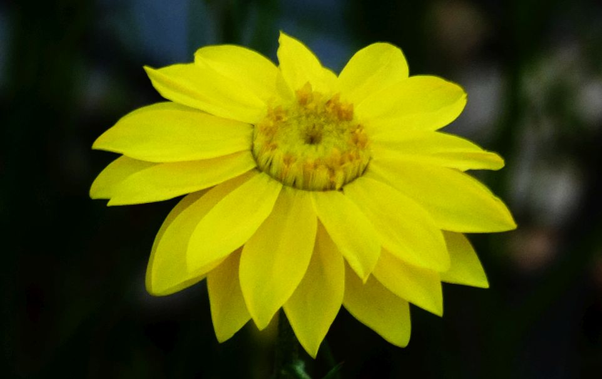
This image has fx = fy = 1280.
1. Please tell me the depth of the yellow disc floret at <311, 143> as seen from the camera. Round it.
6in.
